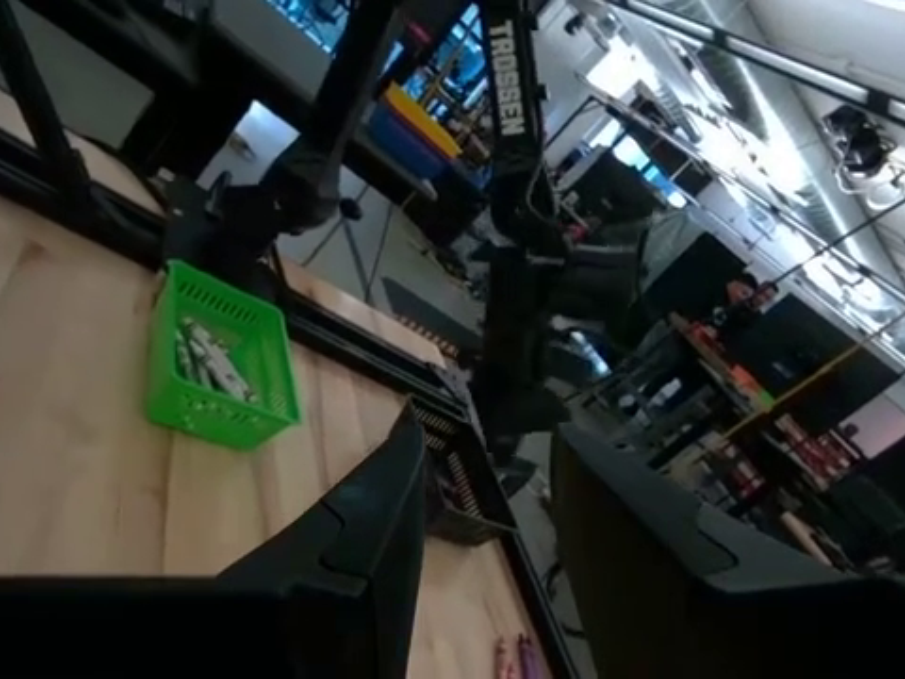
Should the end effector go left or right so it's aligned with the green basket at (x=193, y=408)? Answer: left
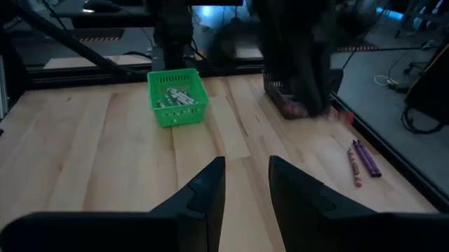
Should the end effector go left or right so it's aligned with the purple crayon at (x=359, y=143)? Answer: right
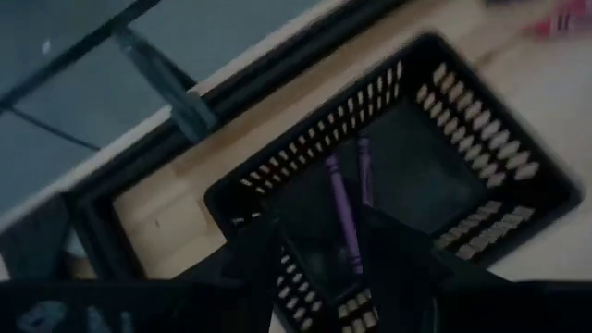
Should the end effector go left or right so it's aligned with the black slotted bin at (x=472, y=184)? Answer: right
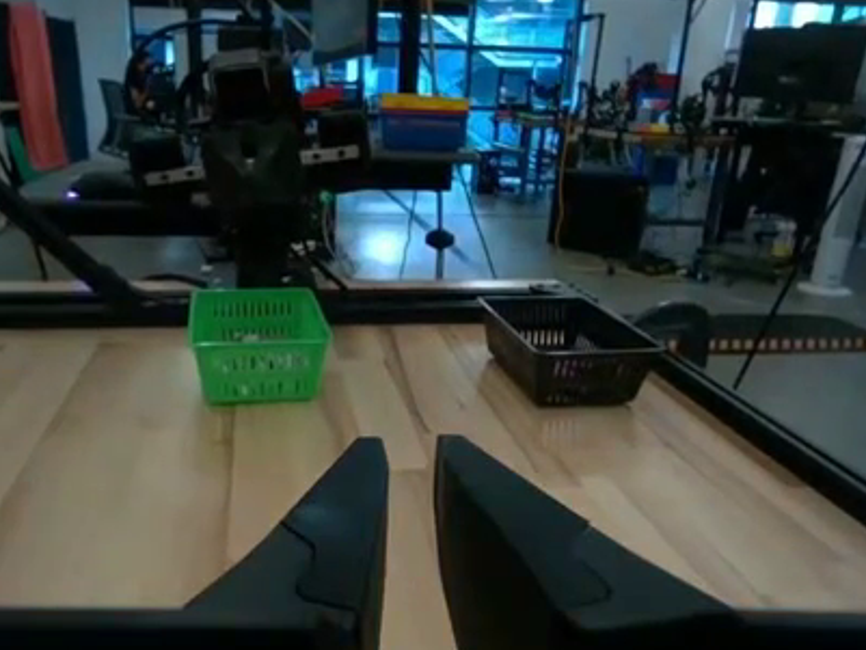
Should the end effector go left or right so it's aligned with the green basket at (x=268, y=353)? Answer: left
